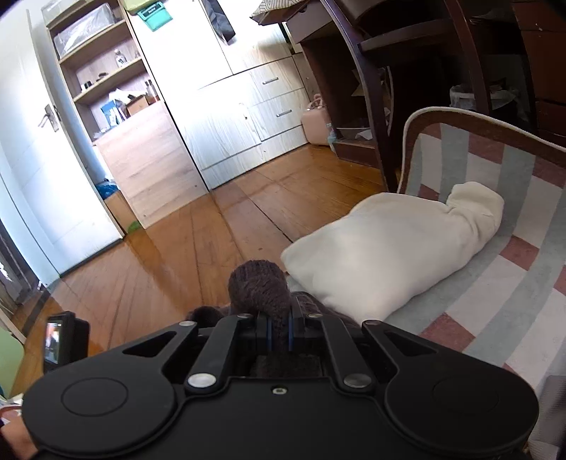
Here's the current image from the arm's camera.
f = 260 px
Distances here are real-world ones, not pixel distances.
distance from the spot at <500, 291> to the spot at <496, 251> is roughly 0.080 metres
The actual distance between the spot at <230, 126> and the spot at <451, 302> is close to 1.443 metres.
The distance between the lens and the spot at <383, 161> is 0.675 metres.
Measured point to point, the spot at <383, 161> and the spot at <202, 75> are 1.192 metres apart.
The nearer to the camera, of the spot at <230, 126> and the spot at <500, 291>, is the spot at <500, 291>.
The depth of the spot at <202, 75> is 1.255 metres.
